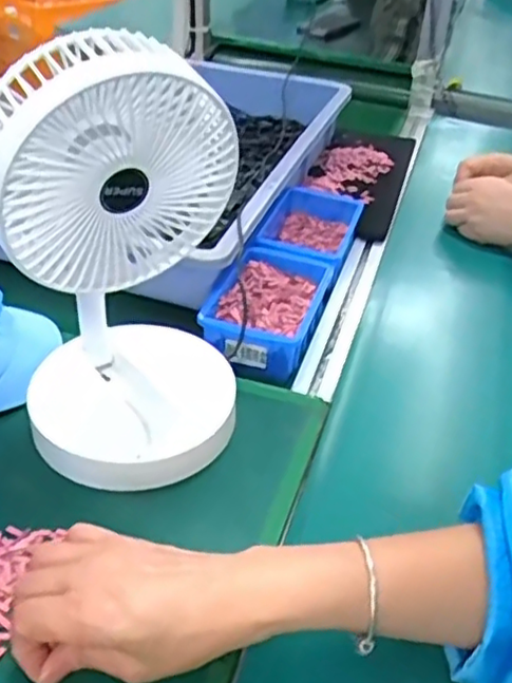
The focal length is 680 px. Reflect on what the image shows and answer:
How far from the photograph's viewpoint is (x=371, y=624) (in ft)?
1.25

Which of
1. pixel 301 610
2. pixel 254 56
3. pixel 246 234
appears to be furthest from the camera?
pixel 254 56

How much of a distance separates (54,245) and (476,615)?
0.33 meters

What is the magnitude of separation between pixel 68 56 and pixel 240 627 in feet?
1.05

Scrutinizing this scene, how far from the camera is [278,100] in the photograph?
103.5cm

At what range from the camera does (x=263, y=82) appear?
3.434ft

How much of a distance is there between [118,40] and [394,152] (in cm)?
72.3

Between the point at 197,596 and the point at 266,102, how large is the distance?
86.2 cm

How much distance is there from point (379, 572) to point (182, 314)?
1.262 feet

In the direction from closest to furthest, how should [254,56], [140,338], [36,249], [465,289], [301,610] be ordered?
[301,610]
[36,249]
[140,338]
[465,289]
[254,56]

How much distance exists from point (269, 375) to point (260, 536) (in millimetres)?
171

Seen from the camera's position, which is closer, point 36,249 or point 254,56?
point 36,249

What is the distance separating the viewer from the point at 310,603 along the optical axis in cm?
36.2

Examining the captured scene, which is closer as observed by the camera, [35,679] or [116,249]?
[35,679]

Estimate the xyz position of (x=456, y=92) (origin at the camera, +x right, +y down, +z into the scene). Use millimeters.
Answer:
(352, -437, 1195)

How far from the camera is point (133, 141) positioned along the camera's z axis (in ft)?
1.43

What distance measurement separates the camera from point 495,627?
36.3cm

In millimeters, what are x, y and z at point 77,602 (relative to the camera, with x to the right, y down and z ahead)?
(-93, 136, 353)

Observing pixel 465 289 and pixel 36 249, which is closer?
pixel 36 249

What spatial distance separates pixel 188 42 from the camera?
1277 mm

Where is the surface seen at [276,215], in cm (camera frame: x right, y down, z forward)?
(2.4, -14.8, 80.3)

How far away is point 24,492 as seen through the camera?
49.0cm

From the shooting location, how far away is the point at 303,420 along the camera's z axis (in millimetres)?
547
